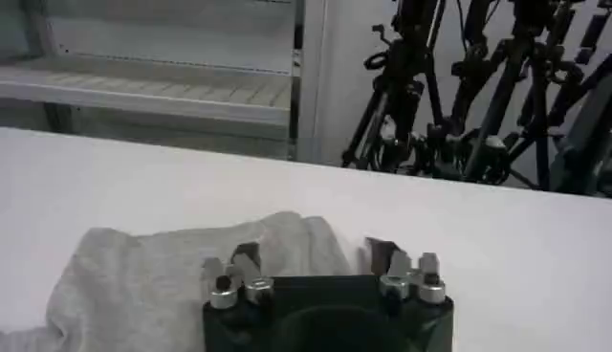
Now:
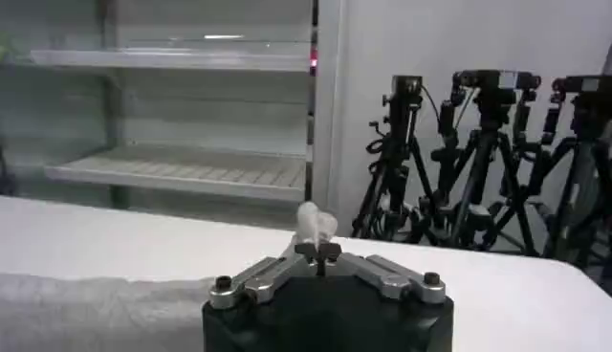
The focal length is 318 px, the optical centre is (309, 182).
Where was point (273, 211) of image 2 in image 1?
[249, 141]
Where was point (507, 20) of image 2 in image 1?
out of view
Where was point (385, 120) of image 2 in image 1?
[394, 22]
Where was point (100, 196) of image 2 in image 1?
[34, 120]
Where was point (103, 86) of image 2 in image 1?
out of view
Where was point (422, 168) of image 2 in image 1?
[434, 87]
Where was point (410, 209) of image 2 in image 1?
[417, 139]
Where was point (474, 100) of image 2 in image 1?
[509, 0]
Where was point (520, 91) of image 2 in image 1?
out of view
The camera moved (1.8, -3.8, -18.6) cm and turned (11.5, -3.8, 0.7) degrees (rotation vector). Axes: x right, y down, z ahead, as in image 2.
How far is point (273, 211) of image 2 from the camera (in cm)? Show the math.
Match in image 1: (249, 141)
Lens distortion: small
Corrected for the turn = (249, 141) rotated by (-11.5, 3.8, -0.7) degrees = (271, 206)
Shift in y = 206 − 211 = -5 px, too small to triangulate
Estimated depth ≈ 133.5 cm
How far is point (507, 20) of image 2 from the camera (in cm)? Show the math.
Match in image 1: out of view, so can't triangulate
Estimated depth ≈ 120.0 cm
